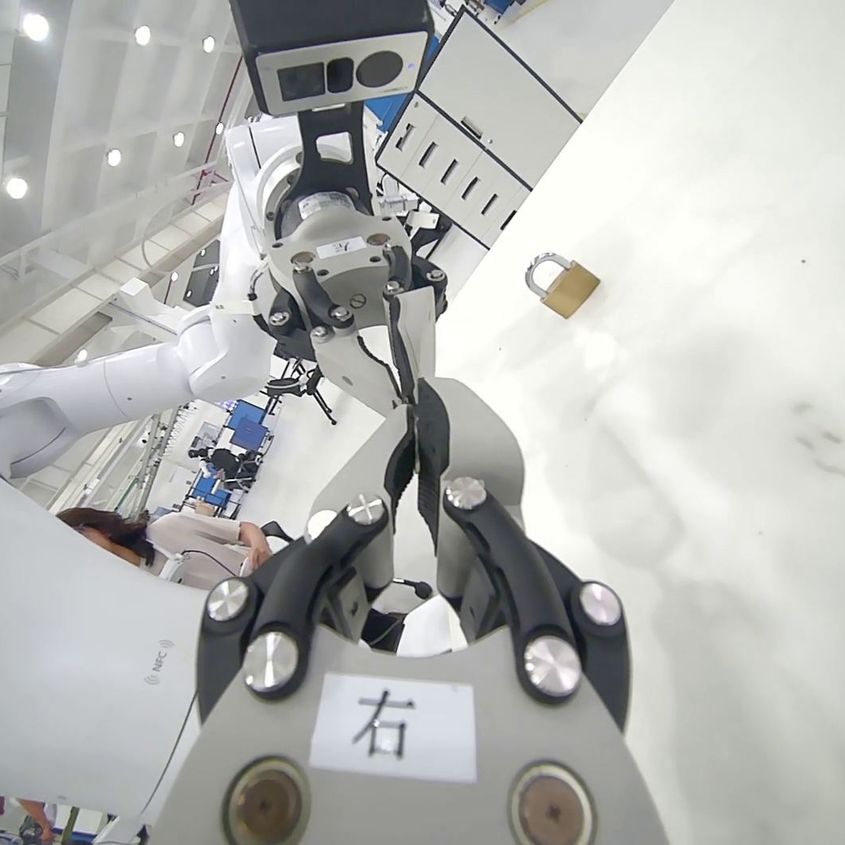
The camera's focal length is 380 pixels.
Depth reading at the round silver disc at (x=550, y=658) (cm)? Answer in JSON.
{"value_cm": 5.7}
Depth reading at the brass padlock at (x=571, y=289) (cm)? Answer in JSON.
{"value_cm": 34.0}
Depth reading at the white label at (x=375, y=726) (cm)? Answer in JSON.
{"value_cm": 5.0}
